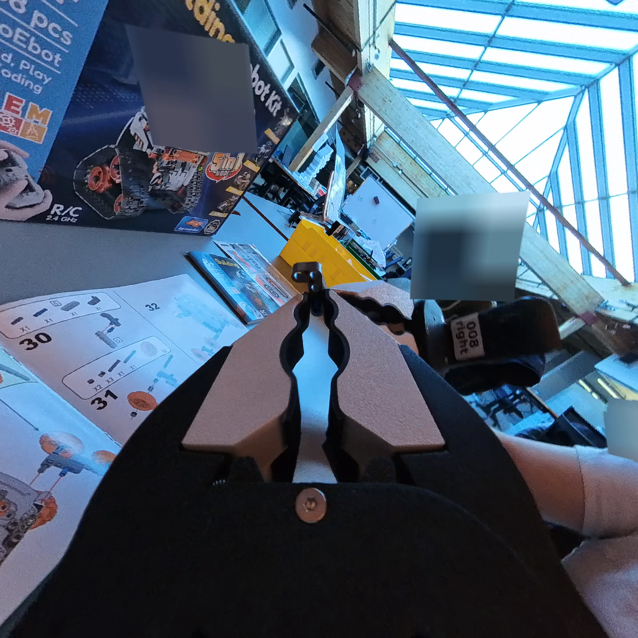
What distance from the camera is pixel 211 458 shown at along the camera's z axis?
62mm

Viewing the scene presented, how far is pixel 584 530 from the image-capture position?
32.5 cm

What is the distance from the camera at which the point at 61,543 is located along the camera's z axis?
3.98 inches

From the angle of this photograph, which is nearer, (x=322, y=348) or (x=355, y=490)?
(x=355, y=490)

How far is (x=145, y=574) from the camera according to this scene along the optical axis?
42mm

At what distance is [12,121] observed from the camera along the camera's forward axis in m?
0.160

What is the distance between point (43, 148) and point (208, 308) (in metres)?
0.166

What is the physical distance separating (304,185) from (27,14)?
15.613 feet

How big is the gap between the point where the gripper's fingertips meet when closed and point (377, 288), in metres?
0.064

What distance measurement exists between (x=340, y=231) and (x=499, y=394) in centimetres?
463.0

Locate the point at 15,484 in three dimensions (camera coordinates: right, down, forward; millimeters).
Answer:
(-116, 63, 102)

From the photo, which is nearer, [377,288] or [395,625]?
[395,625]

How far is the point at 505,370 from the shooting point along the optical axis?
1192 mm

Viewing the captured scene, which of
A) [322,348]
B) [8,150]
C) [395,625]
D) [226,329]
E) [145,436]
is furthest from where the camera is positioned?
[322,348]

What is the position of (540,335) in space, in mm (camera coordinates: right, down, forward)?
(165, 12, 200)

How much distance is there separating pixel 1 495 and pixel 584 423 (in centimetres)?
217.1

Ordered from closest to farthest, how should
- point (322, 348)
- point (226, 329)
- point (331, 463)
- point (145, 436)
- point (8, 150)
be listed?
point (145, 436) → point (8, 150) → point (331, 463) → point (226, 329) → point (322, 348)

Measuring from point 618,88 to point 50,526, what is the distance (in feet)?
24.186

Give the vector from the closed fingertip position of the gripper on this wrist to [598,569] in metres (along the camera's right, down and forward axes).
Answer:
(0.294, 0.278, 0.129)

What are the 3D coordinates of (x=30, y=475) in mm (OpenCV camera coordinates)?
(-115, 62, 106)

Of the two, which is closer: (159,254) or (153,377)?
(153,377)

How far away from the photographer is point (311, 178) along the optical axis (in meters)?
4.988

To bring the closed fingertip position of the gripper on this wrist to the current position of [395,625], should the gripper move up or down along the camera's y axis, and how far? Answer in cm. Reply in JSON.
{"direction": "down", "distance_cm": 5.7}

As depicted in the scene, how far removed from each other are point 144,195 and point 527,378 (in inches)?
56.17

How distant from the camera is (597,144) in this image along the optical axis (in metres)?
4.904

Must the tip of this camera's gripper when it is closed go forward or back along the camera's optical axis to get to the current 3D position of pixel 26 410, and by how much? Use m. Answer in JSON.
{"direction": "back", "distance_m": 0.033}

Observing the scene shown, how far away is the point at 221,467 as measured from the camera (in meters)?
0.061
